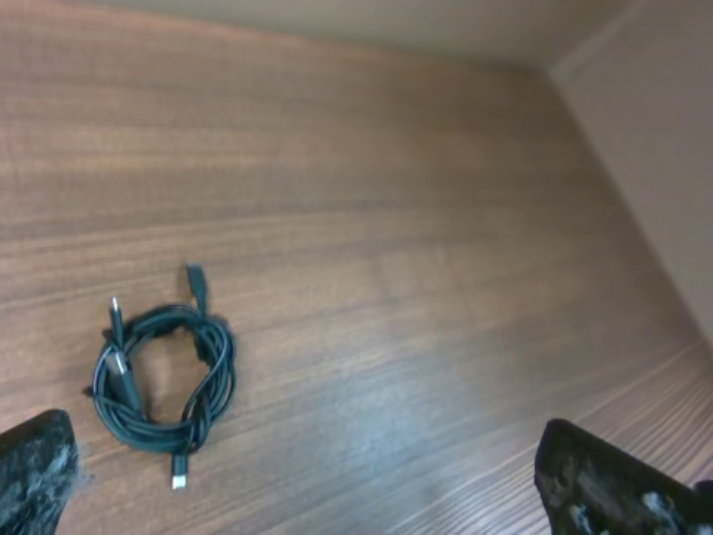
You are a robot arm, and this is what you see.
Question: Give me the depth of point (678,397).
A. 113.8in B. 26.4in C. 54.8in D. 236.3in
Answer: B.

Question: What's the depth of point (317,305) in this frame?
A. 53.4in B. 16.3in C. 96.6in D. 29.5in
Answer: B.

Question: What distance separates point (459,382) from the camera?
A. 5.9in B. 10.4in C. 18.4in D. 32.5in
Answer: C.

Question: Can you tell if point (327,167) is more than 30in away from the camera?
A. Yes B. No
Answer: B.

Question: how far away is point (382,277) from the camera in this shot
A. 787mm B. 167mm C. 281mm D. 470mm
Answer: D.

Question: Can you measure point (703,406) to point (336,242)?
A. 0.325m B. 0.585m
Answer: B.

